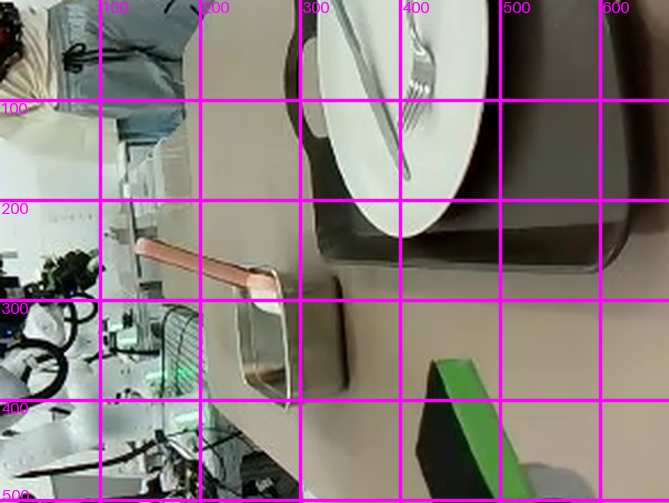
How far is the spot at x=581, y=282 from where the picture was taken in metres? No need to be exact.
0.4 m.
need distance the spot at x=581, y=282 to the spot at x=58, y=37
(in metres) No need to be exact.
1.8 m.
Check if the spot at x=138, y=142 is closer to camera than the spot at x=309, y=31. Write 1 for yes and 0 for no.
0
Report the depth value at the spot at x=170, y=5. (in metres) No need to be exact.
1.9 m.
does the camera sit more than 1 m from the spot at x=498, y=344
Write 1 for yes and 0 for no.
0
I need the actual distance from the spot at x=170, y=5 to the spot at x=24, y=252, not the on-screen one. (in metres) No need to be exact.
2.6 m.
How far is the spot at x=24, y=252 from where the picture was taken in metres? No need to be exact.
4.2 m.
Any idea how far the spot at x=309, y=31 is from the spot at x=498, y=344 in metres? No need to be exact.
0.4 m.
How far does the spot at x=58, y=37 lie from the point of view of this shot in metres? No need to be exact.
1.9 m.
